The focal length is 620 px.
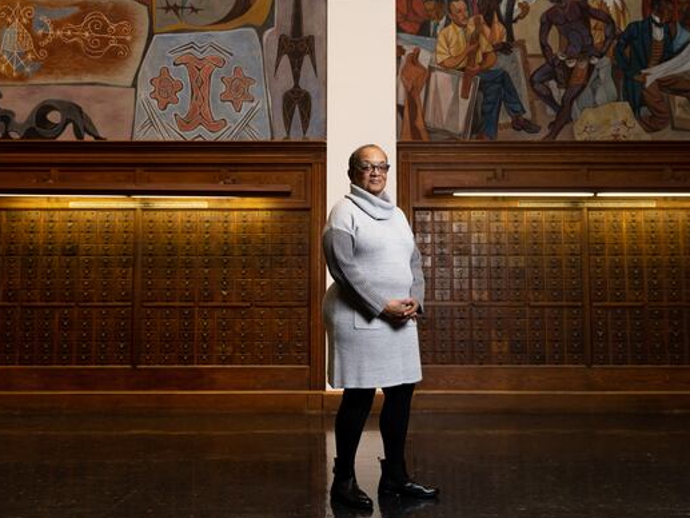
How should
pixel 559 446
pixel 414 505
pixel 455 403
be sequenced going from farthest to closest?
pixel 455 403 → pixel 559 446 → pixel 414 505

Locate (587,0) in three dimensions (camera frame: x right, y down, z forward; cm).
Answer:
(271, -288, 685)

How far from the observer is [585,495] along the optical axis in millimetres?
3106

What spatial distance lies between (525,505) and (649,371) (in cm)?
433

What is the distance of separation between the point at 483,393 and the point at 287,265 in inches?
98.8

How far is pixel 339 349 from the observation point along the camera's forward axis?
119 inches

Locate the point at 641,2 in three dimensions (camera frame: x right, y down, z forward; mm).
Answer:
(3308, -2868, 6833)

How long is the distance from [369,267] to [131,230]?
4610mm

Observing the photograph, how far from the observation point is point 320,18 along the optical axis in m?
6.86

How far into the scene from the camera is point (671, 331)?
21.7ft

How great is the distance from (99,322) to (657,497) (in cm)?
566

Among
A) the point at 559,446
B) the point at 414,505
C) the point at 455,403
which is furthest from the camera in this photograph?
the point at 455,403

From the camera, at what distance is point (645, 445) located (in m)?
4.53

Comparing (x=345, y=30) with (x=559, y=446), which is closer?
(x=559, y=446)

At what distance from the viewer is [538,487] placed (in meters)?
3.28

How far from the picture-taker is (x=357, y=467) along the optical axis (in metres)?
3.85

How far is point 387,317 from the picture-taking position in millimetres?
2999

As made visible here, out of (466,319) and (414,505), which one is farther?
(466,319)

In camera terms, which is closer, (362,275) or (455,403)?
(362,275)

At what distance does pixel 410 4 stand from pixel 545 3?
59.4 inches

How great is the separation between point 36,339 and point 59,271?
764 mm

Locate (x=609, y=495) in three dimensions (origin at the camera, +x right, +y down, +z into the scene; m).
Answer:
(1.34, 1.20, 3.10)

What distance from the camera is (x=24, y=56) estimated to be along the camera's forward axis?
699cm
